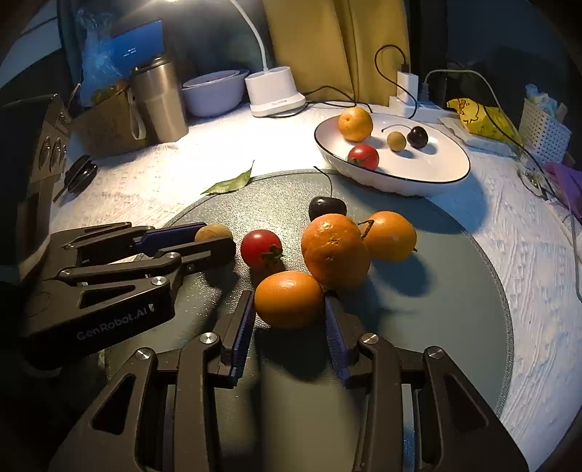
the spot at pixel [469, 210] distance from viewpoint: 16.9 centimetres
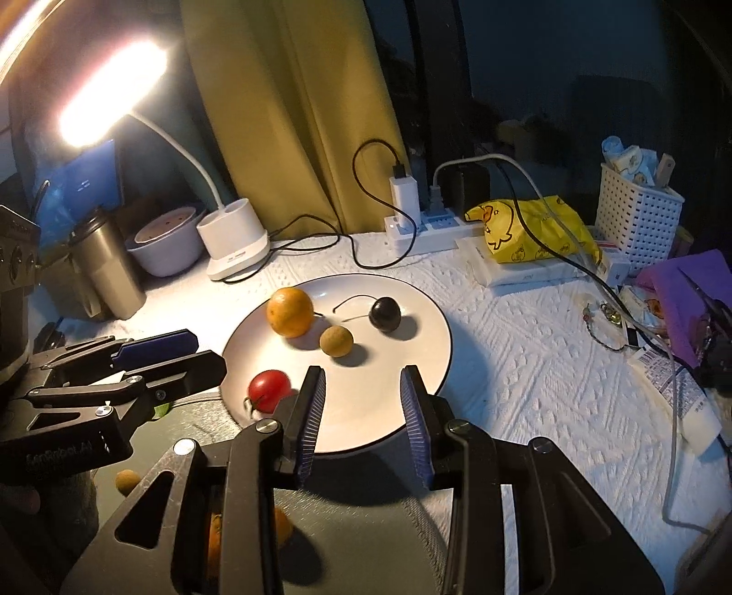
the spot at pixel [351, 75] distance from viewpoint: 24.1 centimetres
